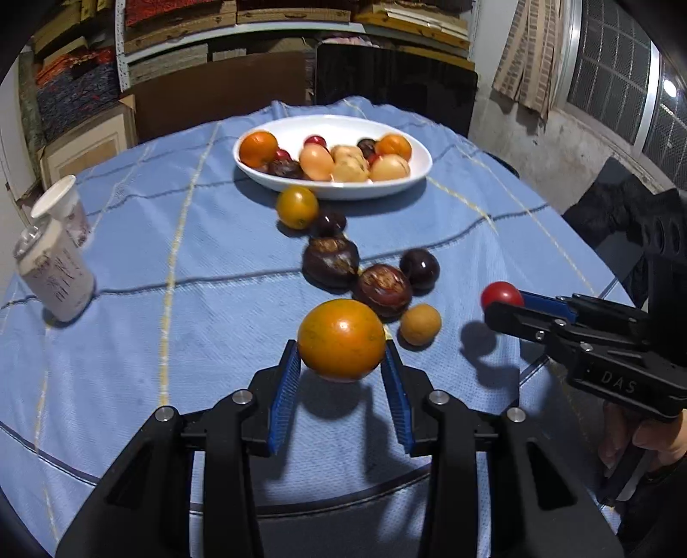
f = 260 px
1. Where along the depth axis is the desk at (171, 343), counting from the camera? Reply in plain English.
Depth: 158 millimeters.
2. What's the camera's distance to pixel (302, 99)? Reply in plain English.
About 1049 millimeters from the camera.
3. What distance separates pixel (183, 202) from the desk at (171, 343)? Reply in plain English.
Roughly 187 millimeters.
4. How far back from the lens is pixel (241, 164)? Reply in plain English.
The camera is 254 millimeters from pixel (241, 164).
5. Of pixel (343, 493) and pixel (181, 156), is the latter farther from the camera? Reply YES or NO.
YES
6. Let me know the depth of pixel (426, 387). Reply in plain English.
Estimated at 85 millimeters.
